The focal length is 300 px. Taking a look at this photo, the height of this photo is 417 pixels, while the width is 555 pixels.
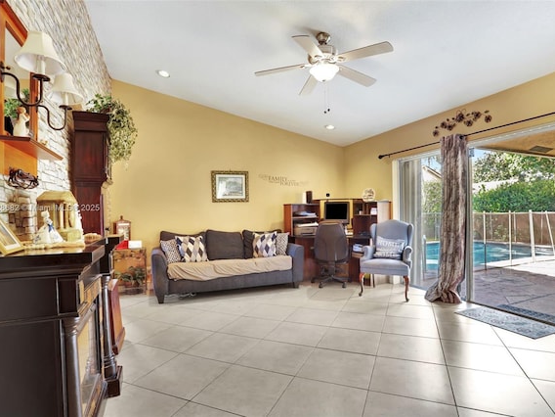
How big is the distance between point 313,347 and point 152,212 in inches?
139

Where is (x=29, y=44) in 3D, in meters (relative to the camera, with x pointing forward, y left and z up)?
(1.45, 1.16, 0.77)

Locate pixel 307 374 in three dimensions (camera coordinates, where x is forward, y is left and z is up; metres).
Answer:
(2.24, -0.23, -1.24)

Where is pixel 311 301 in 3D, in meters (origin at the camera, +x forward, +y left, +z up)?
(4.06, -0.46, -1.27)

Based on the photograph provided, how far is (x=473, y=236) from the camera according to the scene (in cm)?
387

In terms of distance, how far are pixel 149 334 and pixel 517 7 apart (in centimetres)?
423

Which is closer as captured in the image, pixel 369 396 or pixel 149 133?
pixel 369 396

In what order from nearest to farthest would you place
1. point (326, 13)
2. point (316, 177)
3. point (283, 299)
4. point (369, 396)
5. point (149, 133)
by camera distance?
point (369, 396) < point (326, 13) < point (283, 299) < point (149, 133) < point (316, 177)

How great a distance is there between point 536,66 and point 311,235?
12.0 feet

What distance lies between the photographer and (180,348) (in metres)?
2.72

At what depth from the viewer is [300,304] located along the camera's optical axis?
12.9 feet

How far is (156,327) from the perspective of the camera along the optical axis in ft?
10.7

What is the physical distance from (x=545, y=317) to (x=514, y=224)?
107 cm

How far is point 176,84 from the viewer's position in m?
4.60

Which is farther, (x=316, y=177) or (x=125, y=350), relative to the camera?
(x=316, y=177)

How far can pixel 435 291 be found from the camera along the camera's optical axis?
13.1ft

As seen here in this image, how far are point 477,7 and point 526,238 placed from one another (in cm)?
269

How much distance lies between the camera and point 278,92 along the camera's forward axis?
418 centimetres

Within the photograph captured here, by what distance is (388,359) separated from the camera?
7.95 ft

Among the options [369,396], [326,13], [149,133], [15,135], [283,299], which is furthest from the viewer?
[149,133]

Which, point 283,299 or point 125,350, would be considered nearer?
point 125,350

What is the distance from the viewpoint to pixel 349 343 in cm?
275

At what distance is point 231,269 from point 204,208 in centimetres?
138
